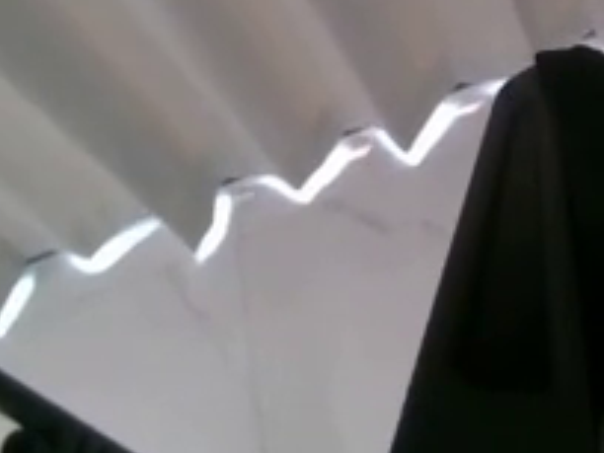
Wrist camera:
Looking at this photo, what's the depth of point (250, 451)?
Roughly 144.2 cm
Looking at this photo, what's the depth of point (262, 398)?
Roughly 147.2 cm
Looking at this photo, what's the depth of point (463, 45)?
Roughly 145.2 cm
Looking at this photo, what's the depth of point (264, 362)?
Roughly 150.2 cm
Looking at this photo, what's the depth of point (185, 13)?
Roughly 128.8 cm
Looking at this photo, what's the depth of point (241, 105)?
Roughly 145.8 cm
